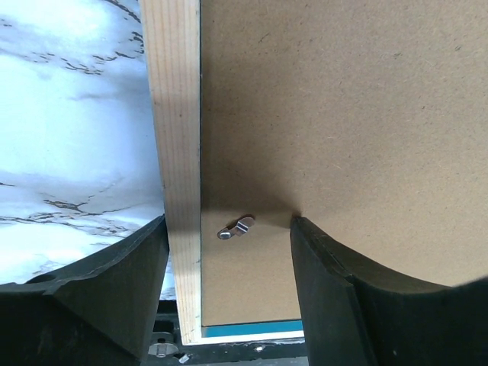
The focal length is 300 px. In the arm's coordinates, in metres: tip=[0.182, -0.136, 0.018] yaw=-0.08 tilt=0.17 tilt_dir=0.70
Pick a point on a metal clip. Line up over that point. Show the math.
Metal clip: at (245, 223)
Spot straight below the gripper: (233, 224)
Gap right in the picture ~ 0.006 m
Gap up in the picture ~ 0.000 m
Picture right, in the arm's axes = (cos(yaw), sin(yaw)) = (cos(-0.08), sin(-0.08)) = (0.997, -0.080)
Picture up, in the arm's axes = (-sin(yaw), cos(yaw)) = (0.080, 0.997)
Move = gap right * picture right + gap up * picture up = 0.006 * (0.997, -0.080) + 0.000 * (0.080, 0.997) = (0.006, 0.000) m
Target = tip + move = (0.182, -0.136) + (0.006, 0.000) = (0.188, -0.136) m
Distance to move = sqrt(0.006**2 + 0.000**2) = 0.006 m
Already lined up (within 0.02 m)? 0.006 < 0.02, so yes
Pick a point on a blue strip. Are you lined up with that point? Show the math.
Blue strip: at (273, 327)
Spot straight below the gripper: (233, 224)
Gap right in the picture ~ 0.026 m
Gap up in the picture ~ -0.118 m
Picture right, in the arm's axes = (cos(yaw), sin(yaw)) = (cos(-0.08), sin(-0.08)) = (0.997, -0.080)
Picture up, in the arm's axes = (-sin(yaw), cos(yaw)) = (0.080, 0.997)
Move = gap right * picture right + gap up * picture up = 0.026 * (0.997, -0.080) + (-0.118) * (0.080, 0.997) = (0.016, -0.120) m
Target = tip + move = (0.182, -0.136) + (0.016, -0.120) = (0.198, -0.256) m
Distance to move = sqrt(0.016**2 + (-0.120)**2) = 0.121 m
Lined up (within 0.02 m)? 0.121 >= 0.02, so no
